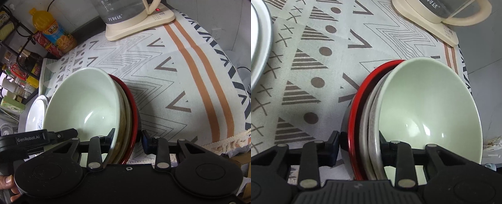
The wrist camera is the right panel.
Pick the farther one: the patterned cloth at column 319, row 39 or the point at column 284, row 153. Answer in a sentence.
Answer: Comparing the point at column 284, row 153 and the patterned cloth at column 319, row 39, the more distant object is the patterned cloth at column 319, row 39.
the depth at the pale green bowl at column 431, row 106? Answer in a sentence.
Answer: Along the camera's viewing axis, the pale green bowl at column 431, row 106 is 20.9 centimeters out.
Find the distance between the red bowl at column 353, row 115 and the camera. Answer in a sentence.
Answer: The red bowl at column 353, row 115 appears at a camera distance of 12.9 centimeters.
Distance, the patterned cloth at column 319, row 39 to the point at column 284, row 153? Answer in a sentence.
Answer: distance from the patterned cloth at column 319, row 39 to the point at column 284, row 153 is roughly 17.9 centimeters
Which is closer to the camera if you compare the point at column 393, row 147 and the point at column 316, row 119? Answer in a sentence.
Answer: Of the point at column 393, row 147 and the point at column 316, row 119, the shallower in depth is the point at column 393, row 147.
